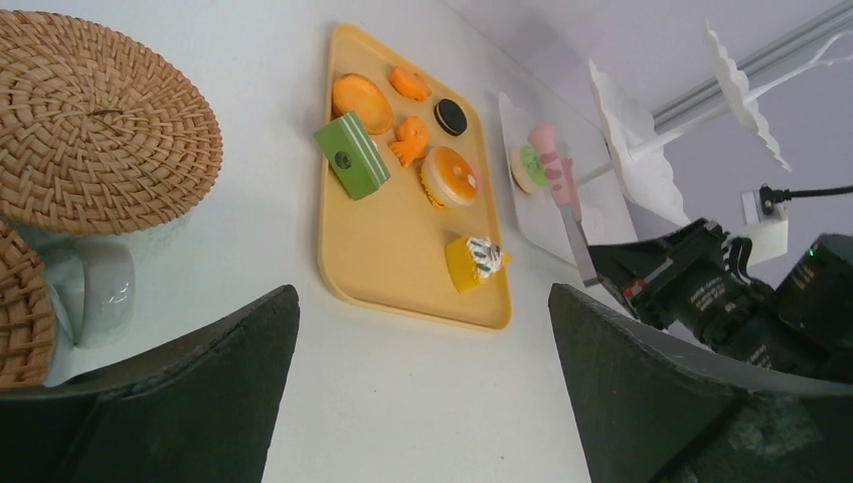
From this photo, how wide is the yellow wedge?
About 2.1 in.
will need to grip the striped green block, how wide is it
It's about 1.6 in across.
If you measured the striped green block with a tape, what would you get along its longest side?
I make the striped green block about 2.6 in.
depth check: the glossy pale mug vs the yellow wedge, which is farther
The yellow wedge sits farther back.
Which one is farther, camera-wise: the striped green block or the coasters?
That would be the striped green block.
